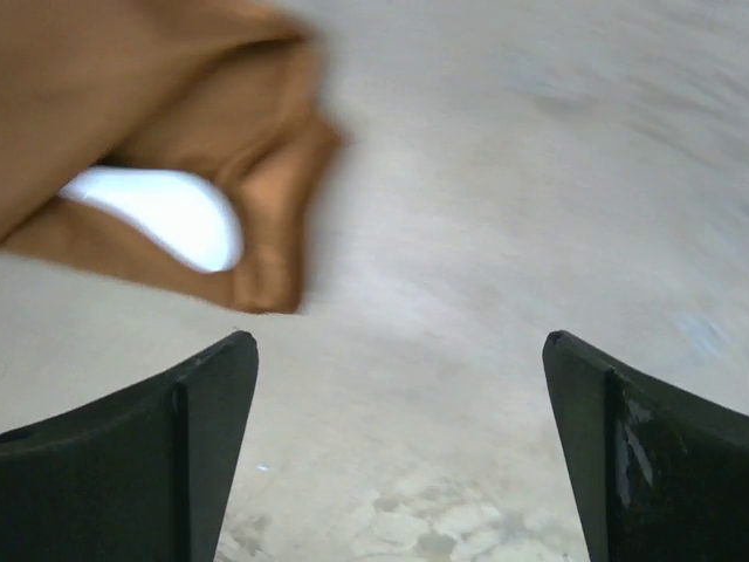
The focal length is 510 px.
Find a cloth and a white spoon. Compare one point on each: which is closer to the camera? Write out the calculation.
Cloth: pixel (55, 87), depth ~ 20.6 cm
White spoon: pixel (166, 201), depth ~ 23.1 cm
Compare the depths: 20.6 < 23.1
Closer to the camera: cloth
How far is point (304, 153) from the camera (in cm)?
21.0
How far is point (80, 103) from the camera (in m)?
0.207
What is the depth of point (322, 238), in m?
0.248
